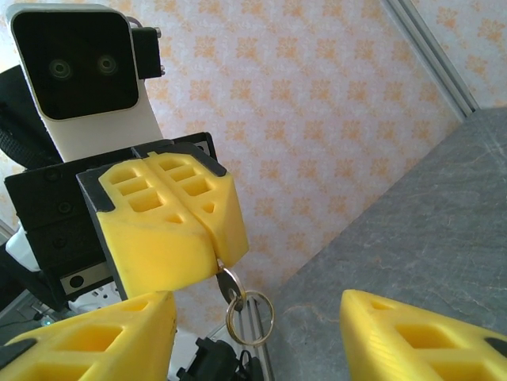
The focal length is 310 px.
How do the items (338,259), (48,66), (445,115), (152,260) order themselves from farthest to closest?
(445,115) → (338,259) → (48,66) → (152,260)

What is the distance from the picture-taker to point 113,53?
137 millimetres

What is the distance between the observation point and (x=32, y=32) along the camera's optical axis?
119 mm

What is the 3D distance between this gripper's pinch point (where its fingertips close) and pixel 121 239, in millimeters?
47

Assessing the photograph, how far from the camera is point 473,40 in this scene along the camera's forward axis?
643 millimetres

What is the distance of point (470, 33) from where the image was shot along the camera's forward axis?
63.9cm

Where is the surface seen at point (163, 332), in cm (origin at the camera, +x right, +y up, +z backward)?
(-2.5, -3.9, -8.2)

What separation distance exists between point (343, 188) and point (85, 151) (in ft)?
2.31

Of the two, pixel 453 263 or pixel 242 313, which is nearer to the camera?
pixel 453 263

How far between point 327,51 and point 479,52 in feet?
1.04

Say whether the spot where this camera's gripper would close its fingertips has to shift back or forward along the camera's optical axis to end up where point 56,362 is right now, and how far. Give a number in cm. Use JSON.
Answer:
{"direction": "back", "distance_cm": 3.5}

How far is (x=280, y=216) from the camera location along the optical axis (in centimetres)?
78.0

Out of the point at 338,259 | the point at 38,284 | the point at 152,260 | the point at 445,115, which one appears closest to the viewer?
the point at 152,260

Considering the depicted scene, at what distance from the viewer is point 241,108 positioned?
0.72m

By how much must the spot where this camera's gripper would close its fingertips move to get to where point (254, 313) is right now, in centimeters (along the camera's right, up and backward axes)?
(-0.7, -26.3, -63.8)

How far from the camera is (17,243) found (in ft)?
1.26

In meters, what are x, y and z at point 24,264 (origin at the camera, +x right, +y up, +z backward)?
(-0.310, -0.102, -0.408)

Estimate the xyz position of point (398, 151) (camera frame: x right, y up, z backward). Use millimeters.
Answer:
(361, 92, -788)

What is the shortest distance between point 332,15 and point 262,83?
0.746 feet

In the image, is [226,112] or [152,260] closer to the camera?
[152,260]

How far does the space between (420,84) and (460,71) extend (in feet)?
0.28

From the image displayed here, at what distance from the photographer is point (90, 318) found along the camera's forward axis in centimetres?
7.3

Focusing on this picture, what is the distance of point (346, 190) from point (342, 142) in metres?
0.12

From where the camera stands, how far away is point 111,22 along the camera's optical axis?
0.13 meters

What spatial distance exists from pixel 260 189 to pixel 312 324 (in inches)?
12.90

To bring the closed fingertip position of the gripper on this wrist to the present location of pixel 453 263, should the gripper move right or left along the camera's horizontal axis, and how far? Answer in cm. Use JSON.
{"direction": "right", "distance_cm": 28.7}

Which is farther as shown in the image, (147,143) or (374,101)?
(374,101)
